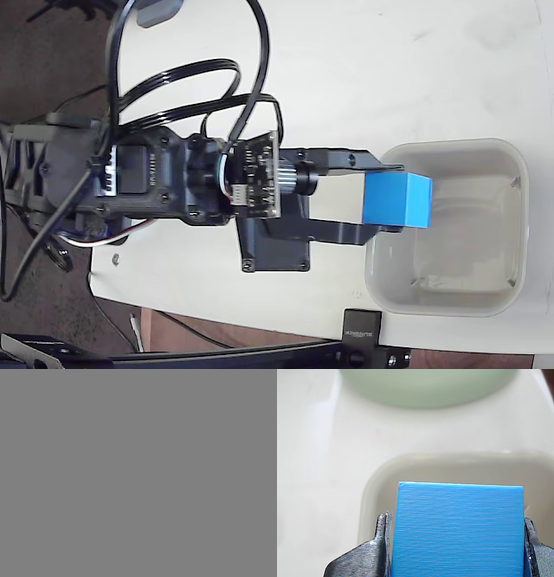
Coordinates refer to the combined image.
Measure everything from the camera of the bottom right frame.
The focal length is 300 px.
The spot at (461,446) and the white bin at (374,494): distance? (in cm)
The distance is about 12.8 centimetres.

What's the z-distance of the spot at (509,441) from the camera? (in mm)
Roughly 381 millimetres.

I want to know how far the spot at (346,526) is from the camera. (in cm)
34.8 centimetres from the camera.

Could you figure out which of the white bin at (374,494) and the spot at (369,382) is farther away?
The spot at (369,382), I'd say.

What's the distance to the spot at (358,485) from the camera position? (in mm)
Somewhere near 375 millimetres.

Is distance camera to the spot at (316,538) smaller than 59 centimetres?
yep

